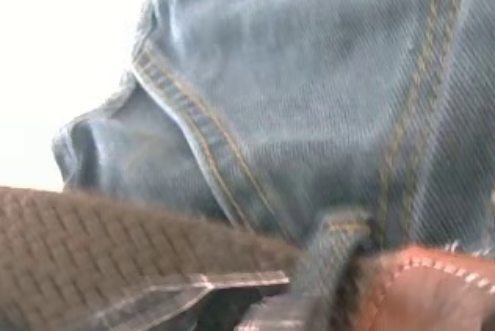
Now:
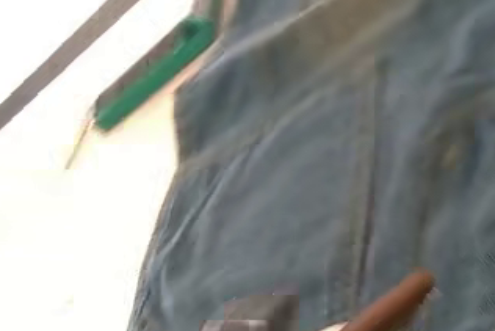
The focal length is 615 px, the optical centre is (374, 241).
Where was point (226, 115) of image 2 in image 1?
out of view
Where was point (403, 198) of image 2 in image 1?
out of view
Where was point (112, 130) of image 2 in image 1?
out of view
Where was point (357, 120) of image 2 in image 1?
out of view
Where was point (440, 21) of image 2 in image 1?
out of view
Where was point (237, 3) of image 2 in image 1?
out of view
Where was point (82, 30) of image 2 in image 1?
out of view
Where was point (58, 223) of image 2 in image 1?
out of view
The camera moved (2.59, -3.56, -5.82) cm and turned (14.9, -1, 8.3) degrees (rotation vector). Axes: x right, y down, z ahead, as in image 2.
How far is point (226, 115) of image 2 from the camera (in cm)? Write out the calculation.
In image 1: out of view, so can't triangulate
Depth by eye ≈ 36.8 cm
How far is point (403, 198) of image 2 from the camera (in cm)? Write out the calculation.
In image 1: out of view, so can't triangulate
Depth by eye ≈ 22.2 cm
